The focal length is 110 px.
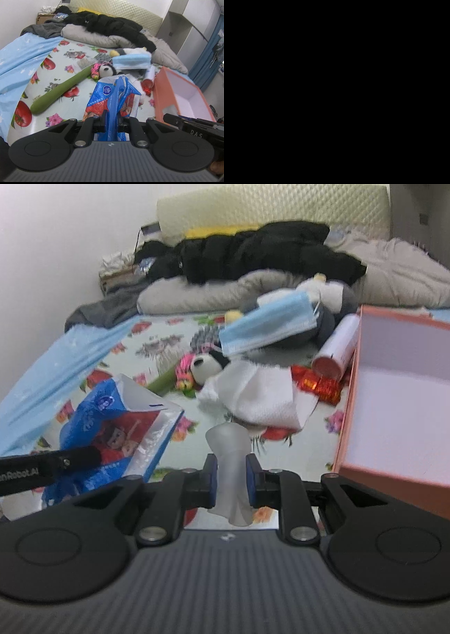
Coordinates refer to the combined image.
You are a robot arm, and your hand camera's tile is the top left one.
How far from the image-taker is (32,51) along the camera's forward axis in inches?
16.31

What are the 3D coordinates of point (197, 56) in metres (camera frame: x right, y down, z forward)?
(2.036, -0.735, 1.773)

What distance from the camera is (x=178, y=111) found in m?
0.255

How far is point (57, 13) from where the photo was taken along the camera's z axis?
1.202 m

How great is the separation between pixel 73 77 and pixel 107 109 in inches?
10.47

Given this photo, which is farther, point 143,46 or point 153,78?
point 143,46

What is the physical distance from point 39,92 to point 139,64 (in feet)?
1.389

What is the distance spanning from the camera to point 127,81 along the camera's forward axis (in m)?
0.170

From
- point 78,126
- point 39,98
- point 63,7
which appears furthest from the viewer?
point 63,7

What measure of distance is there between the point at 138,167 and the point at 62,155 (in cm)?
4.0

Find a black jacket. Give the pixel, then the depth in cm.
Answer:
(112, 24), 71.9 cm

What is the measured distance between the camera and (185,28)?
1478 mm

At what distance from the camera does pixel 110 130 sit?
0.397ft

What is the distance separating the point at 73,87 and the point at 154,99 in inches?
13.82

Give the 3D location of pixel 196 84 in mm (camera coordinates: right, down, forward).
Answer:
(1972, -87, 1854)

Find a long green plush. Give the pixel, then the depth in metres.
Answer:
(60,89), 0.305 metres

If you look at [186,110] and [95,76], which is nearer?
[95,76]

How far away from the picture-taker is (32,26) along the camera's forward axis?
1.912 feet

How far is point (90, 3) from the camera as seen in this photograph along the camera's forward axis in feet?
4.540
